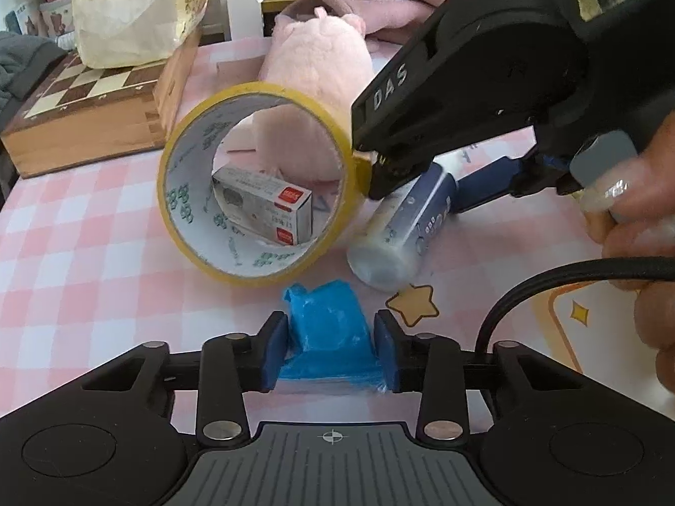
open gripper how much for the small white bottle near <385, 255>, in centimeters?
Something like 2.9cm.

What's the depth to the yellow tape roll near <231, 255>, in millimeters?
170mm, roughly.

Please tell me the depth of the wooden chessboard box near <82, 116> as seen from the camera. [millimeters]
About 216mm.

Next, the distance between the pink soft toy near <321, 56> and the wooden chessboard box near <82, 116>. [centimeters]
They're about 17.8cm apart.

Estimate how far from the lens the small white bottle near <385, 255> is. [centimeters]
15.9cm or so.

